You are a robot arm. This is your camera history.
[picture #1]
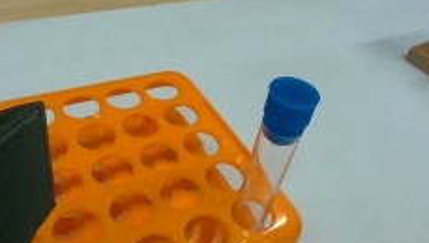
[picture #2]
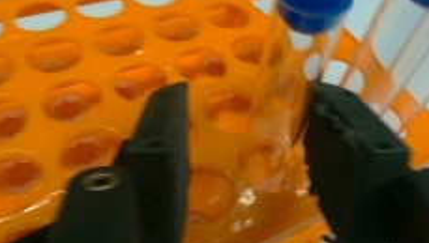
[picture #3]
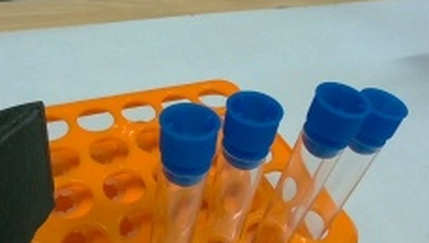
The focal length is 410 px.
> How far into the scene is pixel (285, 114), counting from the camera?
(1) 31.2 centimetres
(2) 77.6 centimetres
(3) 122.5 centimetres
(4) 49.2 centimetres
(1)
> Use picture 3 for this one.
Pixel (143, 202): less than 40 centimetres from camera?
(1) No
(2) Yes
(2)
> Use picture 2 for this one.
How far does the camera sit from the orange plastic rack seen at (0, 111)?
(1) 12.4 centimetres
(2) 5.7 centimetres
(1)
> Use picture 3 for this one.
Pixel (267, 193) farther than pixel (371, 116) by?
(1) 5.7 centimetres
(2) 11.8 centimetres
(1)
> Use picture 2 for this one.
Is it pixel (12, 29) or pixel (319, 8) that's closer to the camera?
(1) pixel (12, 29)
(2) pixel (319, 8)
(2)
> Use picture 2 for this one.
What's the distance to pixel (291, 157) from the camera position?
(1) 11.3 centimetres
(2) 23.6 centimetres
(1)
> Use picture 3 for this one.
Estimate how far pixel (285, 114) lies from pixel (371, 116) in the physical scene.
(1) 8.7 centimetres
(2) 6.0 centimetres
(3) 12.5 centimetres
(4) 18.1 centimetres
(4)
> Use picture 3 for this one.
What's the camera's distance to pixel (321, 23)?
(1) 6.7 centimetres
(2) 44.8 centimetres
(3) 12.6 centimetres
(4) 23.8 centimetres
(2)
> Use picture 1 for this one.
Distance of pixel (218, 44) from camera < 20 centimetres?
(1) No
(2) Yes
(1)
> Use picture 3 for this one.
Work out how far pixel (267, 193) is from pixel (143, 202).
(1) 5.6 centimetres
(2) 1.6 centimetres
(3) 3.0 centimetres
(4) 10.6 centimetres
(1)
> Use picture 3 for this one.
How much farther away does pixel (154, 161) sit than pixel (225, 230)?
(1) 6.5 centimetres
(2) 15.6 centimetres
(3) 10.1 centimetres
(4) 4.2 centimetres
(4)
